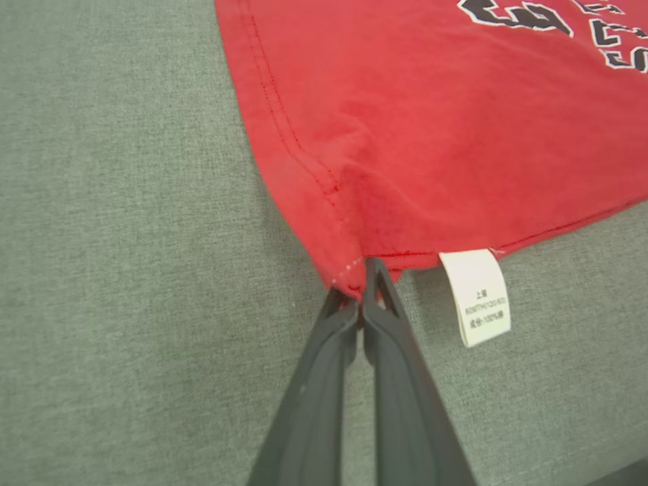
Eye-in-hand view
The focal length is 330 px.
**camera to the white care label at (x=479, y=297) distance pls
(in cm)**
10.2 centimeters.

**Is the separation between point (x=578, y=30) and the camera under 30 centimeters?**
yes

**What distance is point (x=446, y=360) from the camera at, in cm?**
Maybe 11.3 centimeters.

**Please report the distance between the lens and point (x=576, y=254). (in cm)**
Close to 13.2 centimeters.

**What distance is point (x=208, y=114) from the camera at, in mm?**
Point (x=208, y=114) sits about 139 millimeters away.

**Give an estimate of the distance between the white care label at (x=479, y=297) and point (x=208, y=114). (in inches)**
Approximately 5.0 inches.

